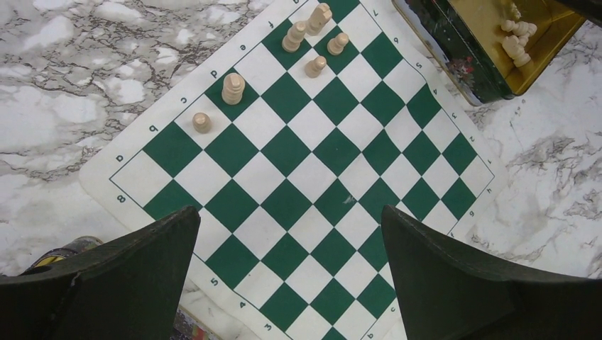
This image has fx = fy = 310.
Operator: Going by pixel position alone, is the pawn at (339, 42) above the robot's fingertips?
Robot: Yes.
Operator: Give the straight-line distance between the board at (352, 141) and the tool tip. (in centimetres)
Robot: 18.9 centimetres.
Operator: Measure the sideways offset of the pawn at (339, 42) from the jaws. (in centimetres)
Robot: Right 4.3 centimetres.
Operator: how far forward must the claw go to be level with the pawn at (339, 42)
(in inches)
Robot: 7.9 inches.
